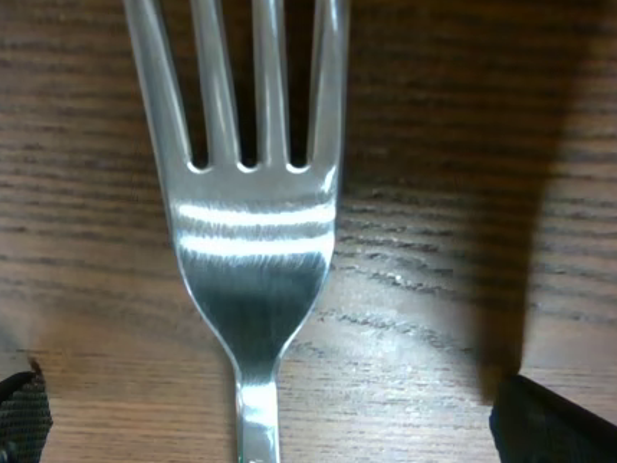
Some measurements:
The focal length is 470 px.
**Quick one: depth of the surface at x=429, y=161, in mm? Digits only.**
71

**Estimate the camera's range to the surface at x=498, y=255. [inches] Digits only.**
3.2

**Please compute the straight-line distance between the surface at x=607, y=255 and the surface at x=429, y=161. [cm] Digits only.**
3.7

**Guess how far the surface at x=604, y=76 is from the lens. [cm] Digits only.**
6.6

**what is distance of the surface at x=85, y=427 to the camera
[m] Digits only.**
0.102

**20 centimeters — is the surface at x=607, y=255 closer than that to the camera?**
yes

